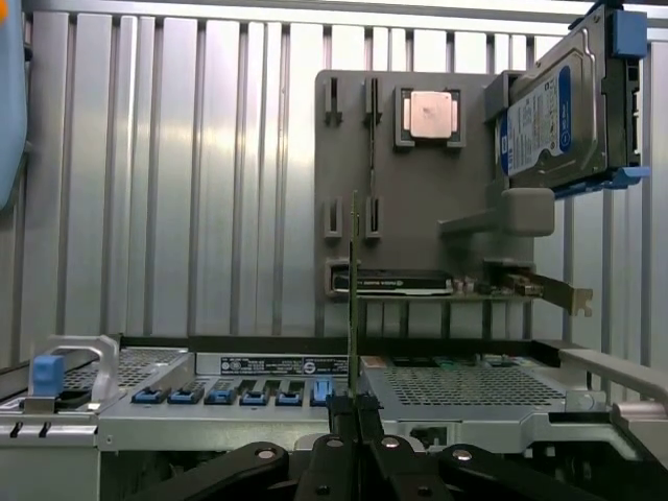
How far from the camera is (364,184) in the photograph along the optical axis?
38.0 centimetres

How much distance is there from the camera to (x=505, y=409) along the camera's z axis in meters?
0.24

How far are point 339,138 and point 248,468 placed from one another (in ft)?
1.08

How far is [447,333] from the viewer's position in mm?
392

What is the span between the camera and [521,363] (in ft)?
1.14

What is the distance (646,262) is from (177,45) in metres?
0.50

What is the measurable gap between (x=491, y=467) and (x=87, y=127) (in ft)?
1.39

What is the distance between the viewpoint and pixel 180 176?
0.38m

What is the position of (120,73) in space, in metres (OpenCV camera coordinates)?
(-0.200, -0.171, 0.382)

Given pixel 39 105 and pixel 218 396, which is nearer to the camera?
pixel 218 396

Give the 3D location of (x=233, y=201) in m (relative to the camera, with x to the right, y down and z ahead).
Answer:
(-0.093, -0.050, 0.385)

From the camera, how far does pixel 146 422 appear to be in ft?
0.70

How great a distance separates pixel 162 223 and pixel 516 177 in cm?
31.6

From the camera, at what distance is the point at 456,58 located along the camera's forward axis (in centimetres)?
39.6

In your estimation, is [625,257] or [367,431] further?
[625,257]

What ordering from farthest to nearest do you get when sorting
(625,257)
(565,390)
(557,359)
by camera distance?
(625,257), (557,359), (565,390)

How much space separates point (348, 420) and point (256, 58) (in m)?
0.36

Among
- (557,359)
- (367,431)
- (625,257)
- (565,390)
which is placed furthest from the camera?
(625,257)

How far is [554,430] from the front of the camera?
23.6cm

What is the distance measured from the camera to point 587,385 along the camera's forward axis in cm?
30.4

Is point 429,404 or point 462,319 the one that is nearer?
point 429,404

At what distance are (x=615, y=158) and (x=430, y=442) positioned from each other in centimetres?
19.5

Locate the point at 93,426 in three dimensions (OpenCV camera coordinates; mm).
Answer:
(-126, 90, 213)
